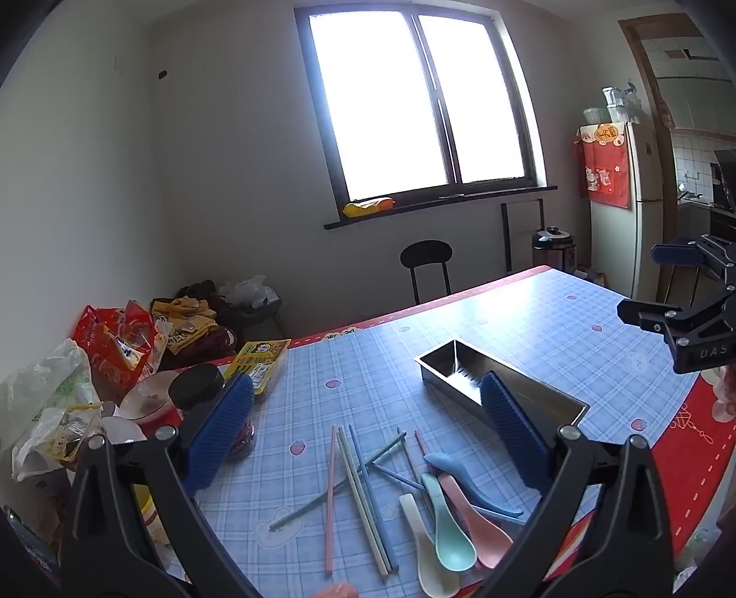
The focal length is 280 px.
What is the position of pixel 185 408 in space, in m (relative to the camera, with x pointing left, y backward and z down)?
(0.255, -0.313, 0.158)

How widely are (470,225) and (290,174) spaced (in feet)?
3.300

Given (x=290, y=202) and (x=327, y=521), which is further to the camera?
(x=290, y=202)

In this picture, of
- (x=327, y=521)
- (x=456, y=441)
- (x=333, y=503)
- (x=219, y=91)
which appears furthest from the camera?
(x=219, y=91)

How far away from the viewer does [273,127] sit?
114.4 cm

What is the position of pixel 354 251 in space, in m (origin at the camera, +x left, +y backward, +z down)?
(0.065, -1.397, -0.216)

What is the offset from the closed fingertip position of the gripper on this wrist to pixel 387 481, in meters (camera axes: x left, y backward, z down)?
(-0.025, -0.169, 0.198)

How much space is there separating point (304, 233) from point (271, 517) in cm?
122.6

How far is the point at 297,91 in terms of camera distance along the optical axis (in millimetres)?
1112

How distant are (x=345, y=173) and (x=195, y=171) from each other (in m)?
0.783

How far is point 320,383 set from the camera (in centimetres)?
52.3

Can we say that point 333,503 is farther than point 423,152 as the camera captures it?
No

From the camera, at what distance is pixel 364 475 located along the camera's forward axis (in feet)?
0.990

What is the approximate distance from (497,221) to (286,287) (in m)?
1.260

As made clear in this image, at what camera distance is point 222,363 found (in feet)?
2.124

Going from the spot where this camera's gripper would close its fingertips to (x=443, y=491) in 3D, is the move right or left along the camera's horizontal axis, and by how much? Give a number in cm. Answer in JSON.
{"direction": "right", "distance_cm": 8.5}

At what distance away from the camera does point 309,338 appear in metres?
0.711

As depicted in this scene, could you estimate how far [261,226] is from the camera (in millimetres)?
1269

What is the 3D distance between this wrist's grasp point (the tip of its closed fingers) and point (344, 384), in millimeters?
404

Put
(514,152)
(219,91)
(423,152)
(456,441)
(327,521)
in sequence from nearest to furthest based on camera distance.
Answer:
(327,521)
(456,441)
(219,91)
(423,152)
(514,152)

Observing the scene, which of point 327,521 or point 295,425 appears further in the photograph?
point 295,425

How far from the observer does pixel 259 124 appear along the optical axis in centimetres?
112.1

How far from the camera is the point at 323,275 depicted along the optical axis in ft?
4.578

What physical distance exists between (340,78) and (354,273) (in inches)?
43.25

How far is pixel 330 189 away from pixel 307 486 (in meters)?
1.259

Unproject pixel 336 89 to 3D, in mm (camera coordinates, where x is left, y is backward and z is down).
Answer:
(171, -1229, -1114)

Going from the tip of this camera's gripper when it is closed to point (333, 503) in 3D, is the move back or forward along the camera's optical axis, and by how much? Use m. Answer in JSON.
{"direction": "forward", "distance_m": 0.146}
